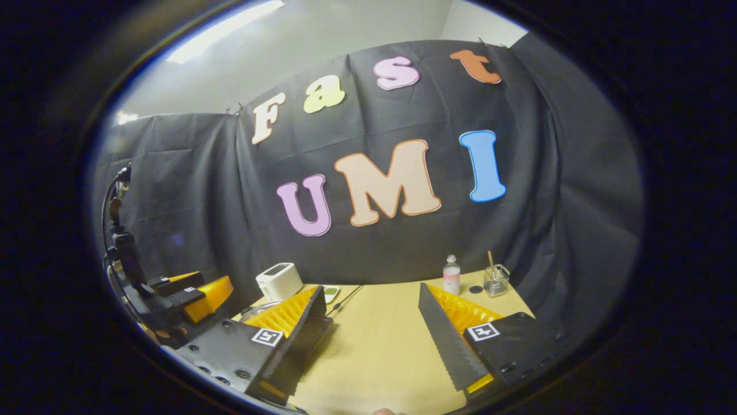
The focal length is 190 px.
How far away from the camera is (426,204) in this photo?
661 millimetres

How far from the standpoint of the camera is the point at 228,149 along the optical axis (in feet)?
3.030

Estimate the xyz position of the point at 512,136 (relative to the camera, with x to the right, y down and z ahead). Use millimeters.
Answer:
(574, -341, 505)

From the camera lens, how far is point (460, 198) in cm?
62.5

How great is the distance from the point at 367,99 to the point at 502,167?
0.619 metres

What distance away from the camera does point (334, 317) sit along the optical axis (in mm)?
584

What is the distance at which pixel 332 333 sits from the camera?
487 millimetres

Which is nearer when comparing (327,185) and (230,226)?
(327,185)

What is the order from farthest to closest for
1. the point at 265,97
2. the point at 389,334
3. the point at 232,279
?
the point at 232,279 > the point at 265,97 > the point at 389,334

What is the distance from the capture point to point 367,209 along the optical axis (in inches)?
28.60

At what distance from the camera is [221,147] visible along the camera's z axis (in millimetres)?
870

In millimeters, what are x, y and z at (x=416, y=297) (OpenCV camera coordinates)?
(188, 374, 634)

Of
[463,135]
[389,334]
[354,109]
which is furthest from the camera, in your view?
[354,109]

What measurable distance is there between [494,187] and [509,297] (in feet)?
1.529

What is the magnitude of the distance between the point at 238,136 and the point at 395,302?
4.476 ft

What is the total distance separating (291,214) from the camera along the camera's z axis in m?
0.831

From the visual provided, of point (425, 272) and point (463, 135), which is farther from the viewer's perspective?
point (425, 272)

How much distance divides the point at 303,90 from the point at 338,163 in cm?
52.4

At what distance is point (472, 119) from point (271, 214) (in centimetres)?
104.7

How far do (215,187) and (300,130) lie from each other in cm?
70.3

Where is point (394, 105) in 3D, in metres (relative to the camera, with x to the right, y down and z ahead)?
(0.103, -0.473, 0.607)

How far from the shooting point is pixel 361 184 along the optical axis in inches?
28.01
